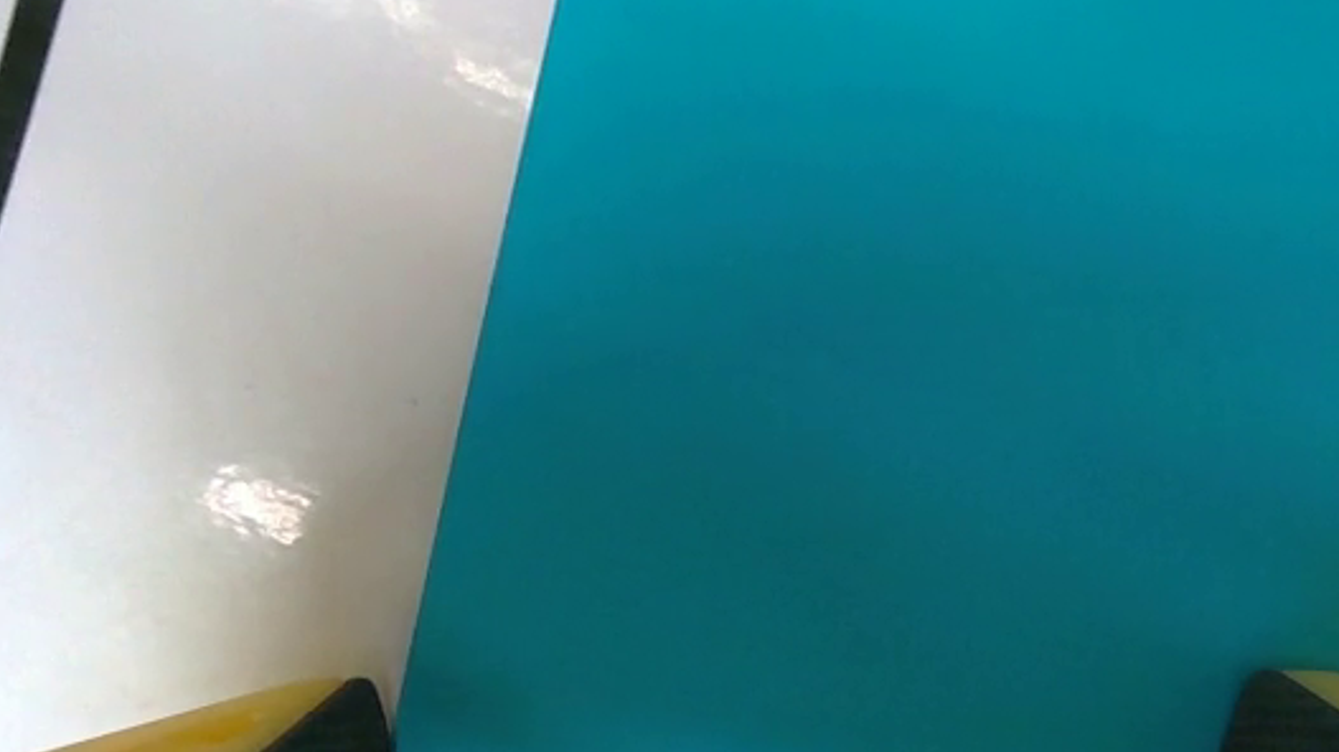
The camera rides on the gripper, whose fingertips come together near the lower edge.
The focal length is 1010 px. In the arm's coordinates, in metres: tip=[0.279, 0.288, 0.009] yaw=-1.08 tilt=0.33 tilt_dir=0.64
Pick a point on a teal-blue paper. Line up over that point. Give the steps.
Teal-blue paper: pixel (1050, 308)
Where the gripper would land: (814, 720)
Gap right in the image: about 0.022 m
Gap up in the image: about 0.038 m
Image right, in the arm's axes = (cos(yaw), sin(yaw)) = (cos(-1.08), sin(-1.08)) = (0.471, -0.882)
Image up, in the arm's axes = (-sin(yaw), cos(yaw)) = (0.882, 0.471)
Move = gap right * image right + gap up * image up = 0.022 * (0.471, -0.882) + 0.038 * (0.882, 0.471) = (0.044, -0.002) m
Goal = tip + move = (0.279, 0.288) + (0.044, -0.002) = (0.323, 0.286) m
Distance to move = sqrt(0.044^2 + (-0.002)^2) = 0.044 m
Lined up to begin with (within 0.02 m)? 0.044 >= 0.02, so no
